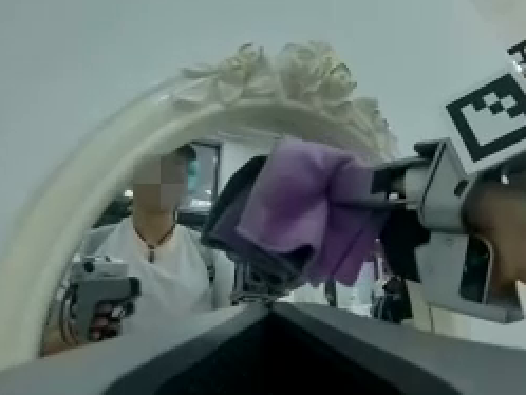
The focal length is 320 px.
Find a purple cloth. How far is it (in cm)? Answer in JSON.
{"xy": [305, 189], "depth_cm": 29.2}
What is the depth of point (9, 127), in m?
0.201
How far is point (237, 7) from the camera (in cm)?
35.4
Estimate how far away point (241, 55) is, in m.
0.302
